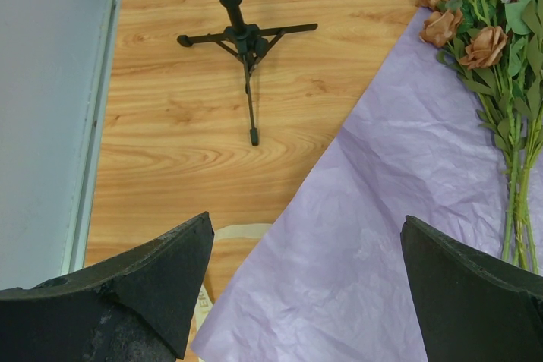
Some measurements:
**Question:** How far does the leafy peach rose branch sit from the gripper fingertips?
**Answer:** 37.8 centimeters

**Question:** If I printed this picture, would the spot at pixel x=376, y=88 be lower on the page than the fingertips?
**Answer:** no

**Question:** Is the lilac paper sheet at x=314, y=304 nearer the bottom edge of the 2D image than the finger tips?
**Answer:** yes

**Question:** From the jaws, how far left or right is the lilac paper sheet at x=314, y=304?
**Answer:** right 0.5 centimeters

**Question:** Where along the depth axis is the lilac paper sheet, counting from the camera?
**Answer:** 30.7 centimeters

